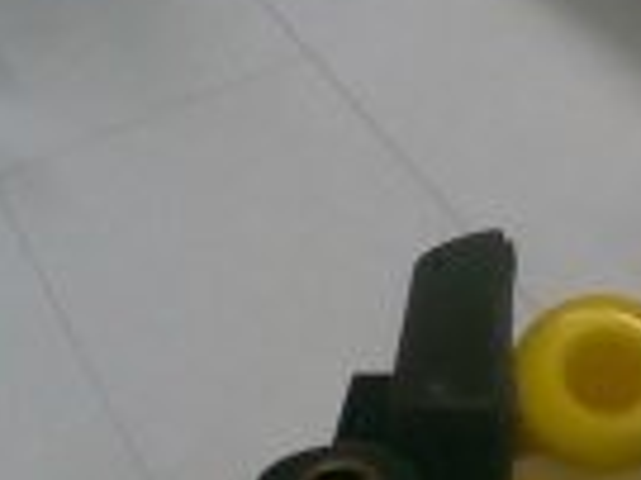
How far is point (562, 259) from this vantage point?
24.5 centimetres

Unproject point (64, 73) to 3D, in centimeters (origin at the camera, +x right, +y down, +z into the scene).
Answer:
(-7.1, -4.7, 31.3)

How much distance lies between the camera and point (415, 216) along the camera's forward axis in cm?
26.0

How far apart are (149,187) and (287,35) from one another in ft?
0.23

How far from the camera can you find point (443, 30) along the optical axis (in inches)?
12.15

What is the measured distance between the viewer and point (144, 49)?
0.32 meters

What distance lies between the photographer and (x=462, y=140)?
27.7cm

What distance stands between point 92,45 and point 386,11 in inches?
3.42

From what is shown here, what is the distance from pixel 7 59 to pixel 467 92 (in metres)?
0.13

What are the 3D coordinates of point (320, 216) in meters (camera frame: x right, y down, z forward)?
(0.001, -0.006, 0.264)

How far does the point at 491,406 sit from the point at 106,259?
0.20 meters

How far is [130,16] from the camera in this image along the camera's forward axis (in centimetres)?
32.9

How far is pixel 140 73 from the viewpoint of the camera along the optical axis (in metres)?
0.31

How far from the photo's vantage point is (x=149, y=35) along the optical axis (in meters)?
0.32

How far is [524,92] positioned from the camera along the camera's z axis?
287 millimetres

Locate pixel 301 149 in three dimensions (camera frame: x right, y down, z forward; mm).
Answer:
(-4, -24, 282)
